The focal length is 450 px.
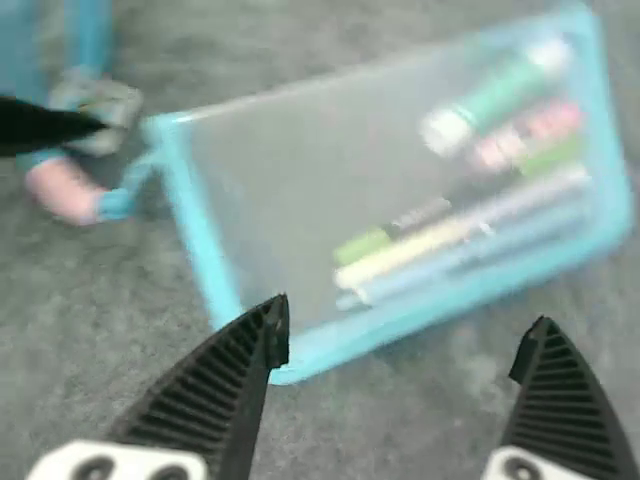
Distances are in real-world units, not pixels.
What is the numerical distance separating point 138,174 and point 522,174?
0.189 meters

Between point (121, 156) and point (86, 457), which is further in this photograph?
point (121, 156)

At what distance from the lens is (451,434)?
0.223 meters

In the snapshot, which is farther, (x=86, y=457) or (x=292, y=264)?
(x=292, y=264)

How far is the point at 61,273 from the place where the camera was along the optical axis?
0.654 feet

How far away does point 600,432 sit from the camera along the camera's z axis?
0.082 metres

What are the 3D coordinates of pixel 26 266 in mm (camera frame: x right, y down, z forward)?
(-132, 11, 197)

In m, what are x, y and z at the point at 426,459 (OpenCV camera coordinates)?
(0.047, 0.107, 0.220)

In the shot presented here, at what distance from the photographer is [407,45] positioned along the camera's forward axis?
0.766ft

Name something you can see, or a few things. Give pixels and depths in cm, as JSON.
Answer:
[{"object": "white cap", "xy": [447, 131], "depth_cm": 22.8}]

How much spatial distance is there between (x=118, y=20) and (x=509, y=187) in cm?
20.5

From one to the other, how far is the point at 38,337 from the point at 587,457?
0.208m

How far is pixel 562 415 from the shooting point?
8.6cm

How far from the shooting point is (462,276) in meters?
0.225

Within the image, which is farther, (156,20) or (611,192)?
(611,192)

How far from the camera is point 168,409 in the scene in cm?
8.8

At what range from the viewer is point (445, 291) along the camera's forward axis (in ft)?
0.728

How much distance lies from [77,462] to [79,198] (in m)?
0.153
